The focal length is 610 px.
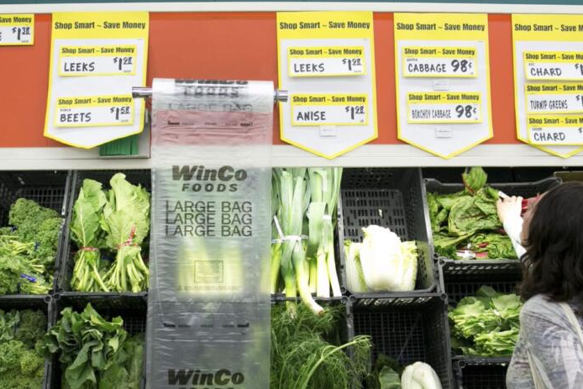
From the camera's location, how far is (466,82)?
2.50m

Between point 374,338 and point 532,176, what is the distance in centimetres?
148

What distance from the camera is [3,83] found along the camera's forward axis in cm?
243

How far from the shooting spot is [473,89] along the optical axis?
2493 mm

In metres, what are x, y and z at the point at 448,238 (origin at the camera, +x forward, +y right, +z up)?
(3.52, 0.90, -0.25)

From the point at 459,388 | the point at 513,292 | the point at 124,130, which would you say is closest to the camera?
the point at 124,130

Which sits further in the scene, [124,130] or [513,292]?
[513,292]

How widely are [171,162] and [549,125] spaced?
1517 mm

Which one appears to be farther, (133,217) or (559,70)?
(133,217)

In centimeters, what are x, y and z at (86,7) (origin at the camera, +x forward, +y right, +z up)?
(248, -81, 74)

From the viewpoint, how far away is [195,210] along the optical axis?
1.96 metres

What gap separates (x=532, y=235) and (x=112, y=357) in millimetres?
2076

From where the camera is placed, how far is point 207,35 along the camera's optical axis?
247cm

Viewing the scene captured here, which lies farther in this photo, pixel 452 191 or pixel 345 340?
pixel 452 191

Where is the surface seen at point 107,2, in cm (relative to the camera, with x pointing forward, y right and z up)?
(249, -73, 76)

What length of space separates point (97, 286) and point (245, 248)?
1552 millimetres

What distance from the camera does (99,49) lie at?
242 centimetres

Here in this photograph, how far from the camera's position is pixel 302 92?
2433 mm

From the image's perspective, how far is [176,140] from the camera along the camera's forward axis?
201 cm

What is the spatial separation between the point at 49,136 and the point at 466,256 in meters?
2.25

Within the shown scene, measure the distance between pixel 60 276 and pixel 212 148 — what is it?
1569 millimetres

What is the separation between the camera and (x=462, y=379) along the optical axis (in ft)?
10.5

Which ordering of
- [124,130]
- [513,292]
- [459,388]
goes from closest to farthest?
1. [124,130]
2. [459,388]
3. [513,292]
